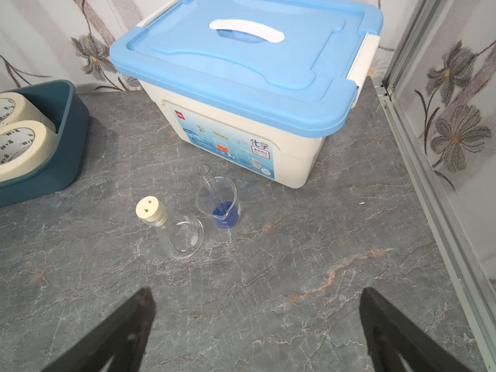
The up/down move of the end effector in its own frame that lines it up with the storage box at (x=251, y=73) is 0.084 metres up.
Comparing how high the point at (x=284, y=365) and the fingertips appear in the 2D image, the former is lower.
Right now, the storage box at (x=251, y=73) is 0.224 metres from the gripper tips.
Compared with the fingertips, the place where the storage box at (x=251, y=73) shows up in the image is higher.
